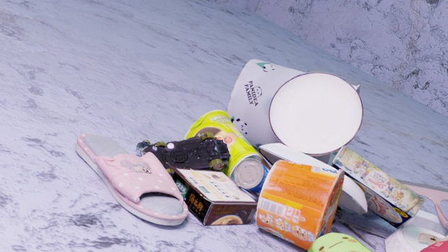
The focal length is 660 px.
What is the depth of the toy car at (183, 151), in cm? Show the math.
Edge pixels: (138, 153), (228, 149)
True size ≈ 15.7 cm
Size in the image = √((228 - 138)² + (153 - 149)²) = 90 px
Depth = focal length · true size / size in the image = 660 · 15.7 / 90 = 115.1 cm
